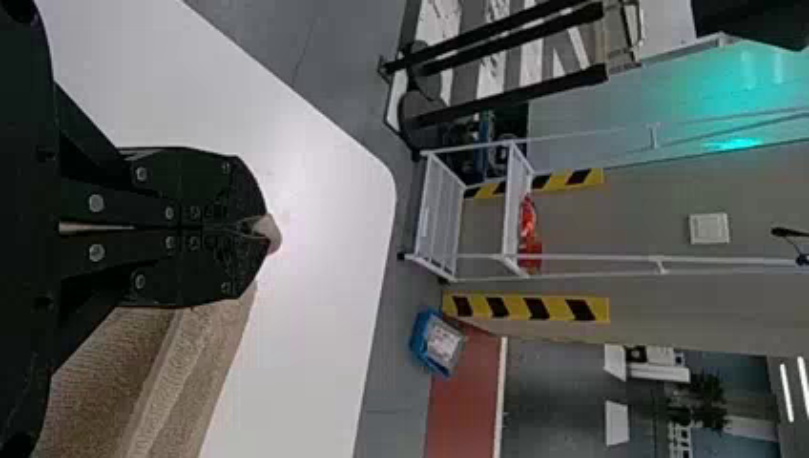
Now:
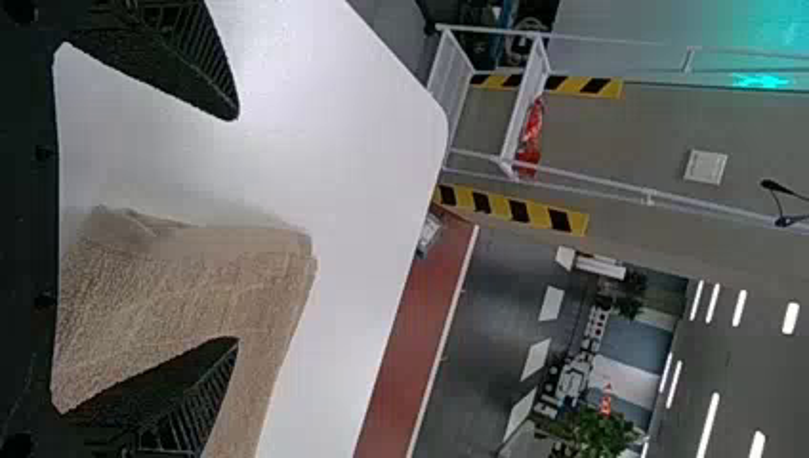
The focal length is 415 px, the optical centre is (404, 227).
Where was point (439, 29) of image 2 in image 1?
[424, 155]
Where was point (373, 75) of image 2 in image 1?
[303, 129]
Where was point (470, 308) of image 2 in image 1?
[516, 434]
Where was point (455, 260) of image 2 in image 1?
[488, 378]
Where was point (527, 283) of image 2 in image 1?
[577, 397]
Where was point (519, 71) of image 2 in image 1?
[505, 177]
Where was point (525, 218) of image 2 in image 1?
[545, 314]
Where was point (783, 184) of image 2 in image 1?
[794, 228]
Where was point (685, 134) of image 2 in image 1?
[677, 202]
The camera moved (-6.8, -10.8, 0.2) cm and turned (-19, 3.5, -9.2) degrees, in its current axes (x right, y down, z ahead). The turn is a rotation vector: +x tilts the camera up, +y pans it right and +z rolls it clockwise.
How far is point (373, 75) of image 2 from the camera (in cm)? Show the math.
In image 1: (303, 129)
Lens distortion: small
Corrected for the turn = (303, 129) rotated by (19, -3.5, 9.2) degrees = (290, -59)
Parallax in y = -59 − 75 = -134 px
Pixels from centre = -59 − 227 = -286 px
Depth = (focal length × move down − pixels from centre × move ahead) / parallax = (415 × (-10.8) − (-286) × 0.2) / (-134) = (-4482 − (-57.2)) / (-134) = -4424.8 / (-134) = 33.0 cm
